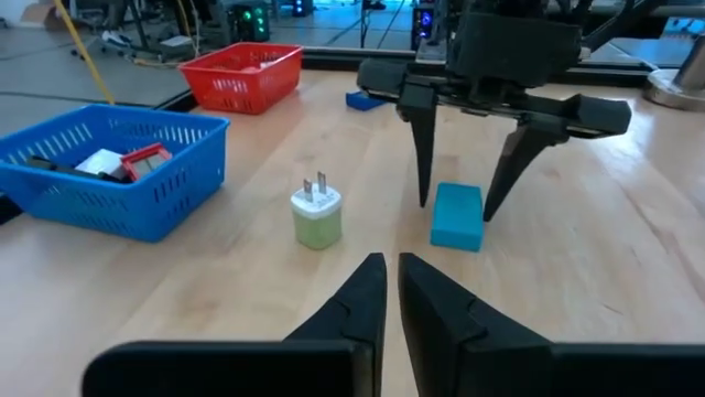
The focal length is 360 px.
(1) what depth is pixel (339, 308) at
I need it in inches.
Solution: It's roughly 2.8 in from the lens.
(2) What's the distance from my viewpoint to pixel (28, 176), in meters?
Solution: 0.236 m from the camera.
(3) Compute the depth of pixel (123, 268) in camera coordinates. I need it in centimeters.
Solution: Approximately 23.6 cm.
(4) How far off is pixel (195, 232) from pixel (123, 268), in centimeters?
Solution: 5.1 cm or so.
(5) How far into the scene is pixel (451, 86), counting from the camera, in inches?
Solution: That's 9.8 in.
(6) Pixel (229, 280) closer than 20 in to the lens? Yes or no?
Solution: yes
